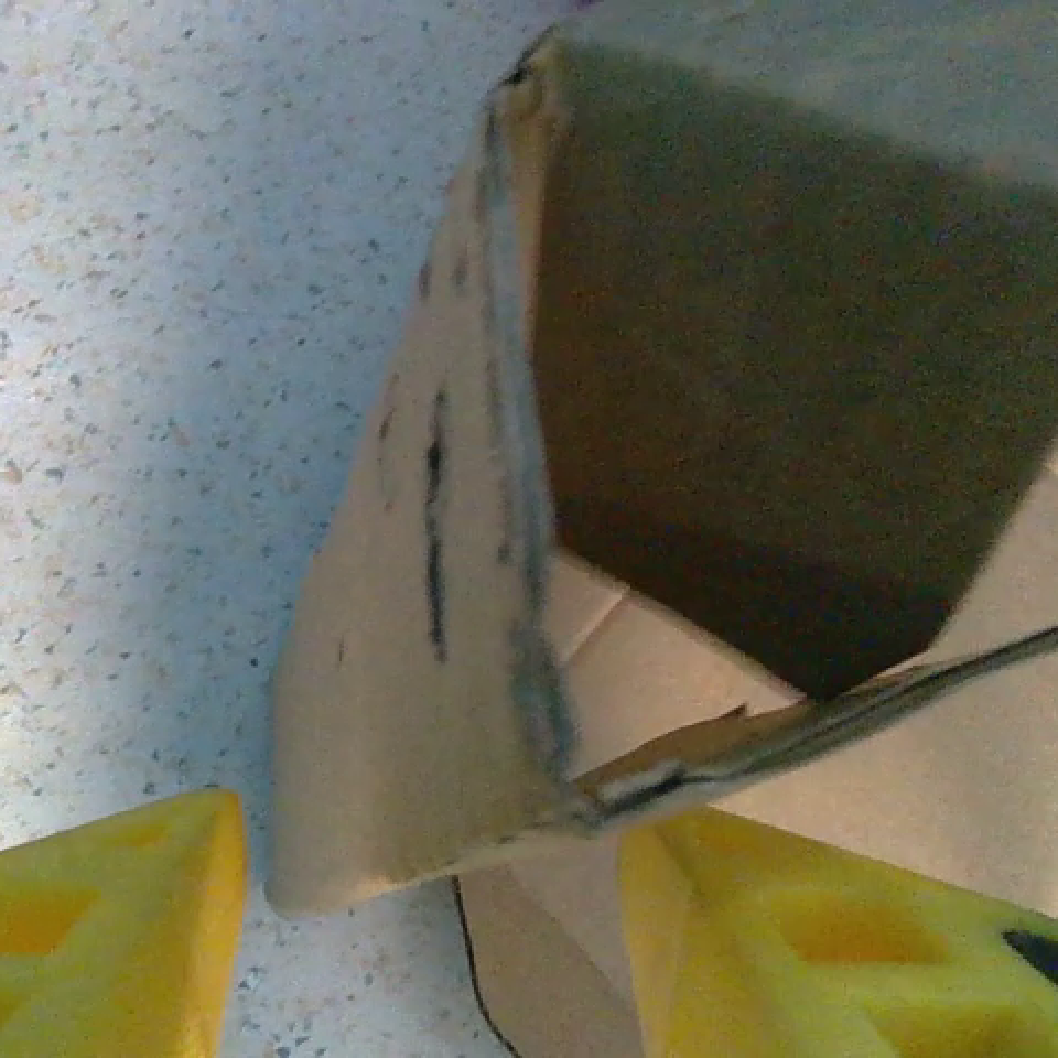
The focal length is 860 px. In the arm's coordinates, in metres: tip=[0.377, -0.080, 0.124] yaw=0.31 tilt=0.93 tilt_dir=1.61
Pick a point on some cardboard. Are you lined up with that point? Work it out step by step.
Cardboard: at (759, 329)
Spot straight below the gripper: (275, 869)
Gap right in the picture ≈ 0.009 m
Gap up in the picture ≈ 0.036 m
Picture right, in the arm's axes = (cos(yaw), sin(yaw)) = (cos(0.31), sin(0.31)) = (0.952, 0.305)
Picture up, in the arm's axes = (-sin(yaw), cos(yaw)) = (-0.305, 0.952)
Move = gap right × picture right + gap up × picture up = 0.009 × (0.952, 0.305) + 0.036 × (-0.305, 0.952) = (-0.002, 0.037) m
Goal = tip + move = (0.377, -0.080) + (-0.002, 0.037) = (0.375, -0.043) m
Length of the move = √((-0.002)² + 0.037²) = 0.037 m
Lined up (within 0.02 m)? 0.037 ≥ 0.02, so no
